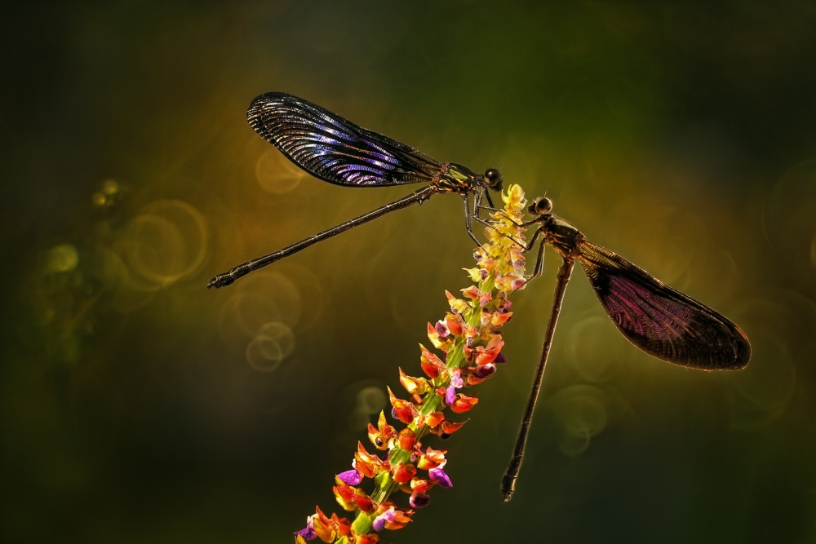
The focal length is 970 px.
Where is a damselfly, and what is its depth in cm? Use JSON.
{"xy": [629, 313], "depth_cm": 14.6}
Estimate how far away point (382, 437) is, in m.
0.10
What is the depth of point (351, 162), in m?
0.17
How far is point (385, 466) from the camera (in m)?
0.10
